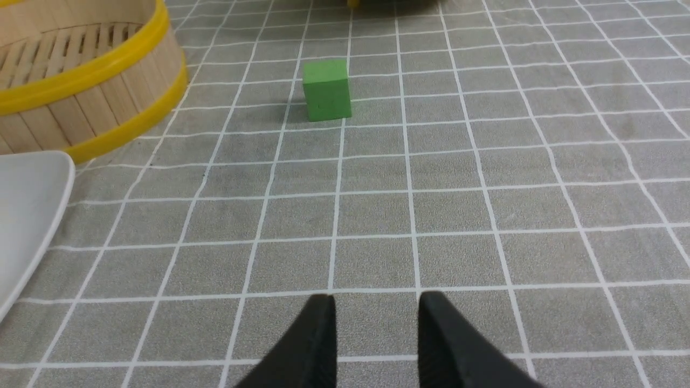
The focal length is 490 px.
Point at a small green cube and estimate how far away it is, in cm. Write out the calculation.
Pixel: (324, 77)
Opposite edges: (323, 61), (329, 119)
Size in pixels = √((329 − 323)² + (119 − 61)²) = 58 px
True size ≈ 4.6 cm
Depth = focal length × true size / size in pixels = 490 × 4.6 / 58 = 38.9 cm
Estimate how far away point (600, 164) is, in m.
0.325
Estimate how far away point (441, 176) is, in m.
0.330
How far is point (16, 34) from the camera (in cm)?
48.8
